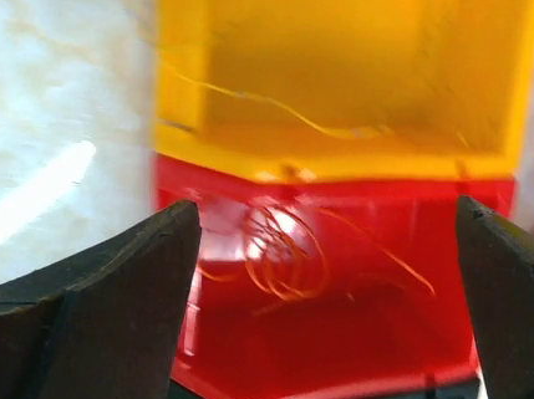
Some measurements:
The yellow bin near (349, 30) lies, in relation to the red basket near (263, 358), on the right side of it in the image.
Vertical direction in the photo, the red basket near (263, 358) to the yellow bin near (349, 30): up.
